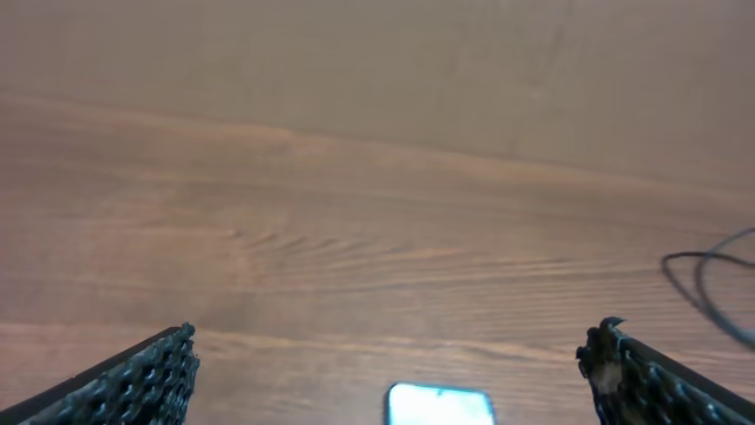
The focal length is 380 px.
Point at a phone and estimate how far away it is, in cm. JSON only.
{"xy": [420, 403], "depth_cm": 27.4}
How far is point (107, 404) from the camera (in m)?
0.065
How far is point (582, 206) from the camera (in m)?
0.557
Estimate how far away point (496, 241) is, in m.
0.451
